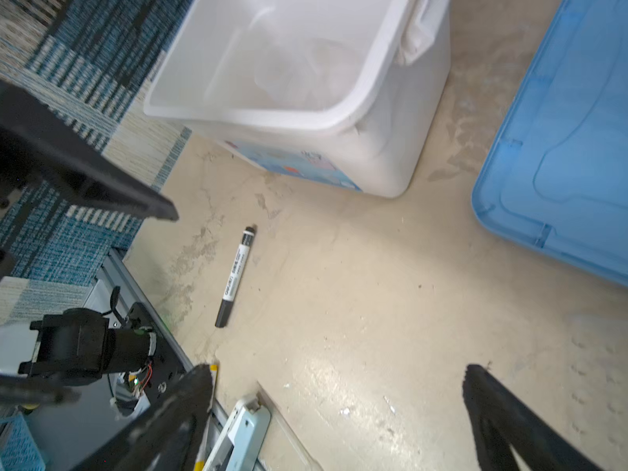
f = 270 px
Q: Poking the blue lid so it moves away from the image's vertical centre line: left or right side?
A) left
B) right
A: A
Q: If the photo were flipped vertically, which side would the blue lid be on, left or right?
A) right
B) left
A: A
